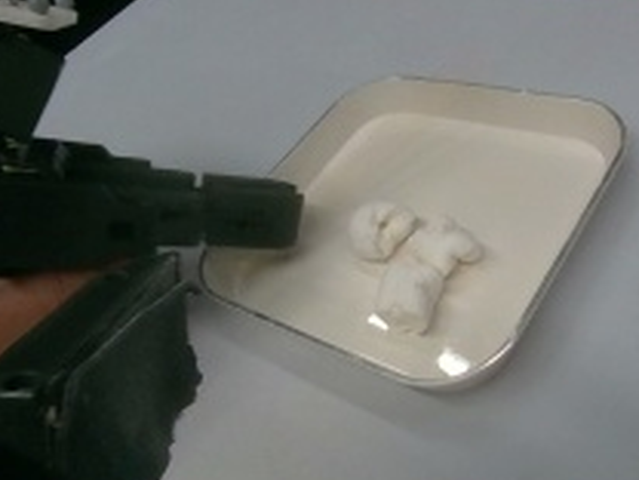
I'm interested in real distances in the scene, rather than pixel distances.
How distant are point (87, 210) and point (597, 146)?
0.205 meters

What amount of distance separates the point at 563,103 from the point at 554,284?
8.9cm

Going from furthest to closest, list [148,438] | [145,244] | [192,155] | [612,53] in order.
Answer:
[192,155] > [612,53] > [145,244] > [148,438]

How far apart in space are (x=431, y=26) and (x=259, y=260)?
193mm

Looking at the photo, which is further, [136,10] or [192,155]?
[136,10]

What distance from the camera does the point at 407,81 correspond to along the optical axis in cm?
33.8

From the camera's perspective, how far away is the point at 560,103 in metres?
0.285

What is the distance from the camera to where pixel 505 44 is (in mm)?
363

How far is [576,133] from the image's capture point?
0.286m

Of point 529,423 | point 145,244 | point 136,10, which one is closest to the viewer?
point 529,423

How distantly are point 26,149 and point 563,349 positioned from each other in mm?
199

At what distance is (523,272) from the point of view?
0.819ft

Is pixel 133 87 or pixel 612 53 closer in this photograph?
pixel 612 53

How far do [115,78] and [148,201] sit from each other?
0.296 metres

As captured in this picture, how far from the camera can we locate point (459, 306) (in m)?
0.252

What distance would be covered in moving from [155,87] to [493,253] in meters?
0.307

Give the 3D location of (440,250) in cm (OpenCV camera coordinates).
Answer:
(4.9, 0.4, 26.5)

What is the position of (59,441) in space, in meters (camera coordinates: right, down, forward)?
(-0.024, 0.019, 0.064)

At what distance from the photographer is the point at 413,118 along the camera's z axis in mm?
345

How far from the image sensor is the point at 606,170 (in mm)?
248

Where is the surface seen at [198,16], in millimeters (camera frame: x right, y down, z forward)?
(-94, -176, 543)

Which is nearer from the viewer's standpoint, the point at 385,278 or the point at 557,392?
the point at 557,392

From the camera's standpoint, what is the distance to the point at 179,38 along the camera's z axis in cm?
52.7
